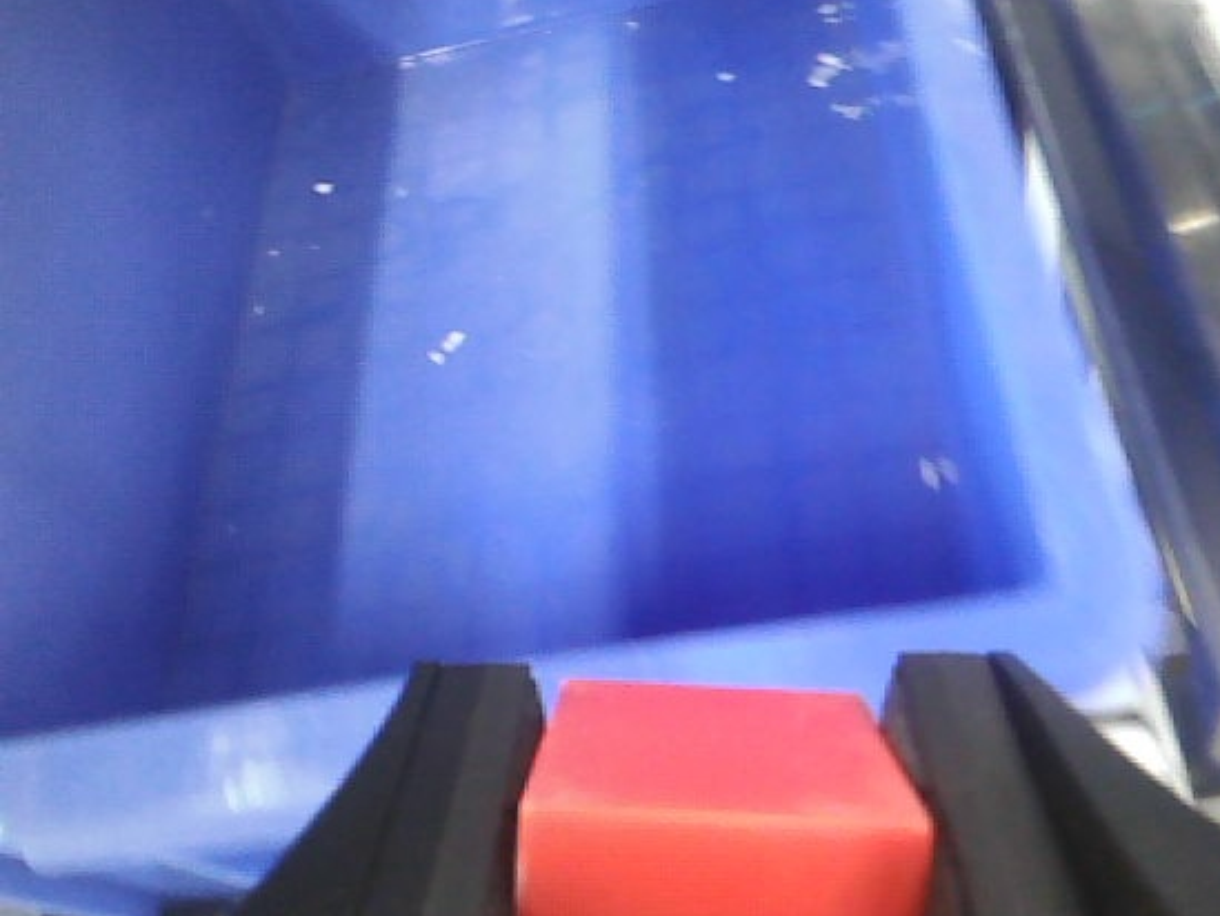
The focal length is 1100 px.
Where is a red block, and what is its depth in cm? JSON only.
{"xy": [727, 843], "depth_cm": 8.2}
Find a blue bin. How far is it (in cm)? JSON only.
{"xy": [570, 305], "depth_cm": 49.9}
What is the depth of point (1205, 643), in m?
0.391
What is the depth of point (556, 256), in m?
0.517
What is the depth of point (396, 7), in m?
0.594
